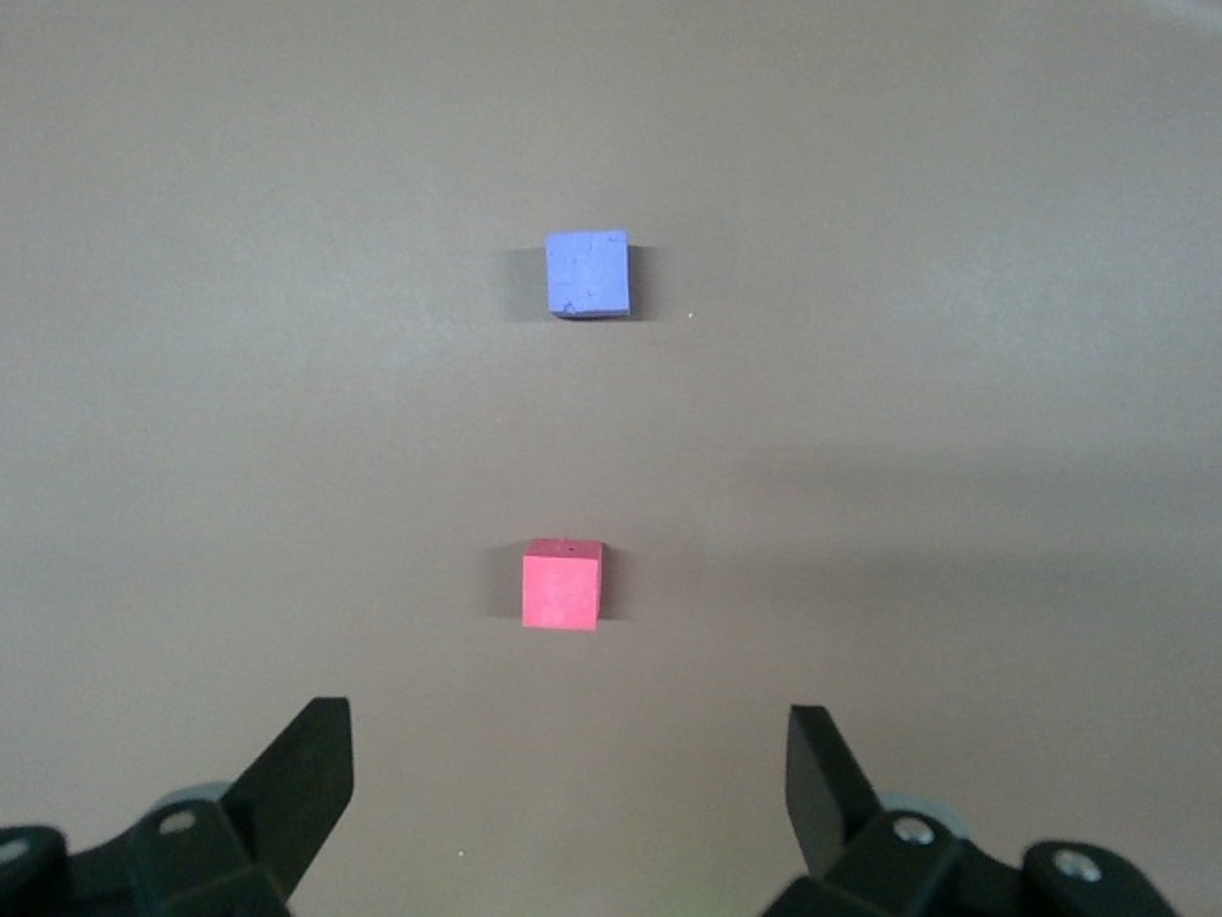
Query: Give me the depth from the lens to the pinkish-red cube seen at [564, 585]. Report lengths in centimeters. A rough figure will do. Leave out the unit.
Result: 59
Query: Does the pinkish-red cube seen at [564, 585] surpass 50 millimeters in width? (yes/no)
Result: yes
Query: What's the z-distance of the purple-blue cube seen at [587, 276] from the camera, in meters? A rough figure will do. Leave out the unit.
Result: 0.56
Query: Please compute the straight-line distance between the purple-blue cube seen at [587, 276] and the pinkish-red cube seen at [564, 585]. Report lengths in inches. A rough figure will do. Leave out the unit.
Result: 9
